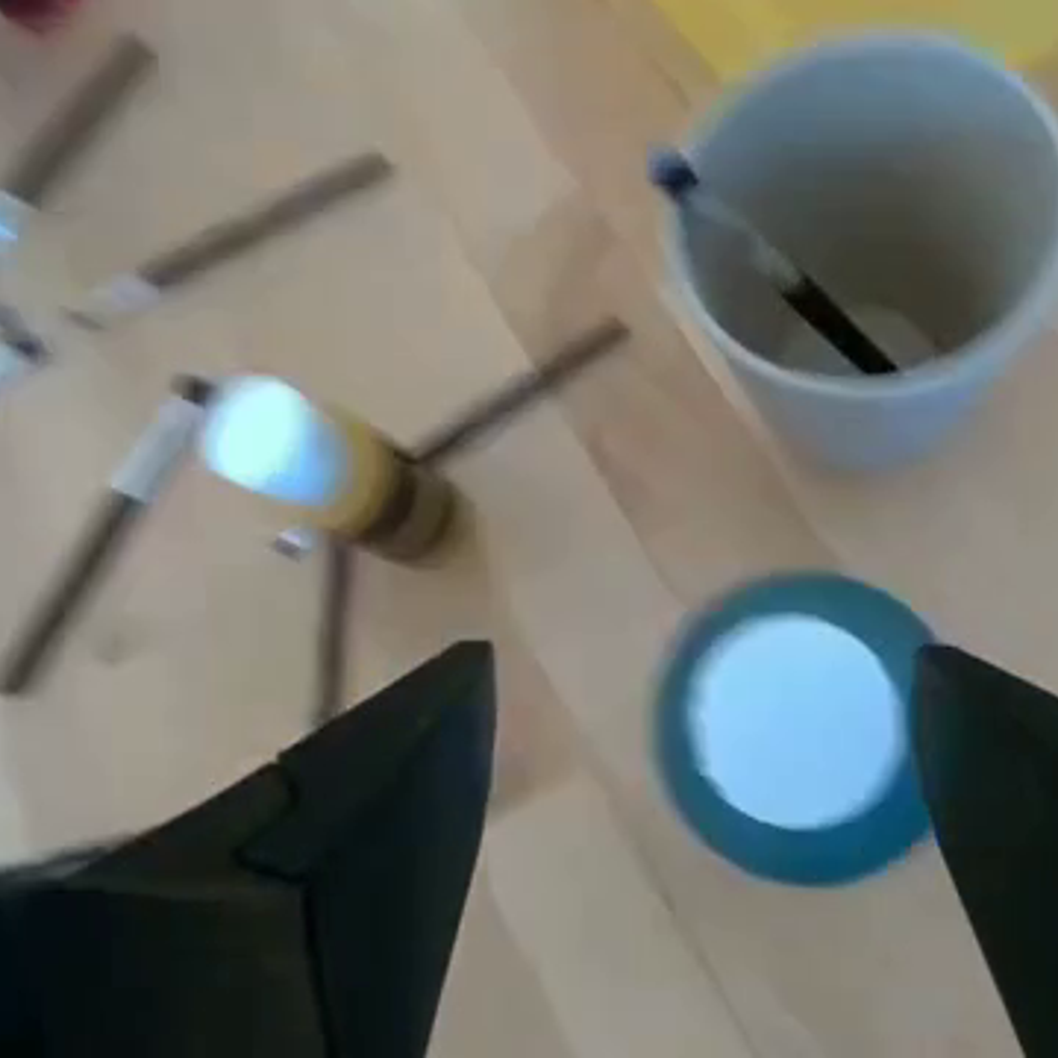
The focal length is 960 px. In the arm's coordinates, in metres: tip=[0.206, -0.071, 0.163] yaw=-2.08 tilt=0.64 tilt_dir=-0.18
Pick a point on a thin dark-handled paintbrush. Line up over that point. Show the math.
Thin dark-handled paintbrush: at (163, 445)
Going straight down, the gripper lands at: (801, 727)
Gap right in the picture ≈ -0.226 m
Gap up in the picture ≈ 0.101 m
Picture right, in the arm's axes = (cos(yaw), sin(yaw)) = (cos(-2.08), sin(-2.08)) = (-0.487, -0.873)
Picture up, in the arm's axes = (-sin(yaw), cos(yaw)) = (0.873, -0.487)
Move = gap right · picture right + gap up · picture up = -0.226 · (-0.487, -0.873) + 0.101 · (0.873, -0.487) = (0.198, 0.148) m
Goal = tip + move = (0.206, -0.071) + (0.198, 0.148) = (0.404, 0.077) m
Length of the move = √(0.198² + 0.148²) = 0.247 m
Lined up already (within 0.02 m)? 0.247 ≥ 0.02, so no
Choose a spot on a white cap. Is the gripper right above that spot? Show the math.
White cap: at (271, 445)
Going straight down, the gripper lands at: (801, 727)
Gap right in the picture ≈ -0.115 m
Gap up in the picture ≈ 0.062 m
Picture right, in the arm's axes = (cos(yaw), sin(yaw)) = (cos(-2.08), sin(-2.08)) = (-0.487, -0.873)
Picture up, in the arm's axes = (-sin(yaw), cos(yaw)) = (0.873, -0.487)
Move = gap right · picture right + gap up · picture up = -0.115 · (-0.487, -0.873) + 0.062 · (0.873, -0.487) = (0.110, 0.070) m
Goal = tip + move = (0.206, -0.071) + (0.110, 0.070) = (0.316, -0.001) m
Length of the move = √(0.110² + 0.070²) = 0.130 m
Lined up (within 0.02 m)? 0.130 ≥ 0.02, so no
